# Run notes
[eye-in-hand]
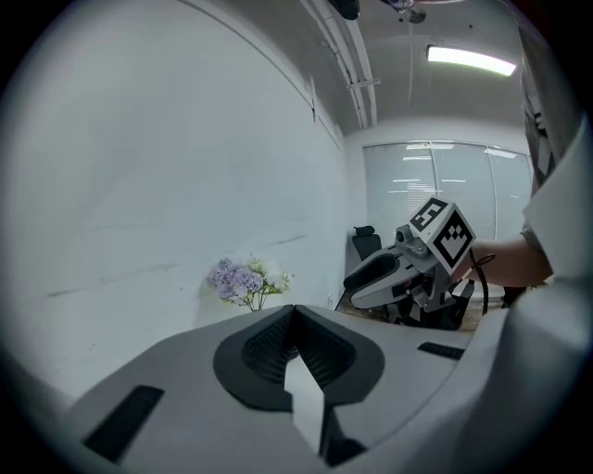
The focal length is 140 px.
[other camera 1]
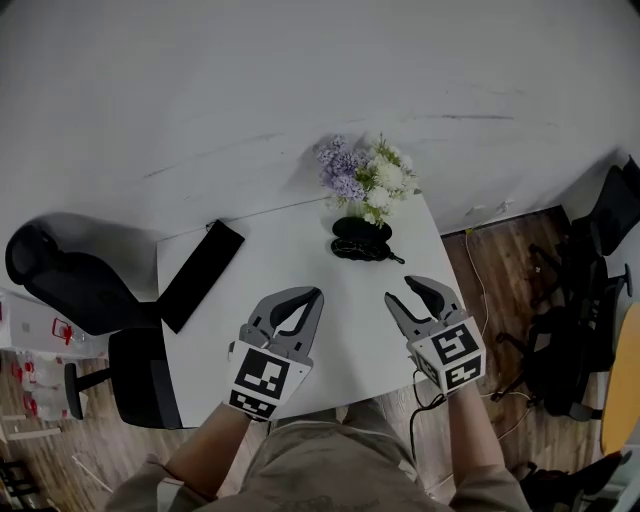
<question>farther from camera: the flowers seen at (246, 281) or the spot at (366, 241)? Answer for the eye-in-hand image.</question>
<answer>The spot at (366, 241)</answer>
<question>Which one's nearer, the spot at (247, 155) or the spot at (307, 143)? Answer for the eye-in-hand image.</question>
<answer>The spot at (247, 155)</answer>
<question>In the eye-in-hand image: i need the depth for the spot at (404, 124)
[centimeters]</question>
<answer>140.8 centimeters</answer>
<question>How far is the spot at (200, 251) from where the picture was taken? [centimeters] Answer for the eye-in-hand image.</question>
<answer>32.4 centimeters</answer>
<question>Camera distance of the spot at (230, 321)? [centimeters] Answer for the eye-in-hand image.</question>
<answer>7.2 centimeters</answer>
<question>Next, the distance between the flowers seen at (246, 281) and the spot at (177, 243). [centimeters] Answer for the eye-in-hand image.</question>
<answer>19.4 centimeters</answer>
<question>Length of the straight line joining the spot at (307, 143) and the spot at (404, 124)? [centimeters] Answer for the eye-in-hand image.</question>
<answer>192.7 centimeters</answer>
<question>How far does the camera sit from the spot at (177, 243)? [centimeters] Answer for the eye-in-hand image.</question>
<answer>27.3 centimeters</answer>
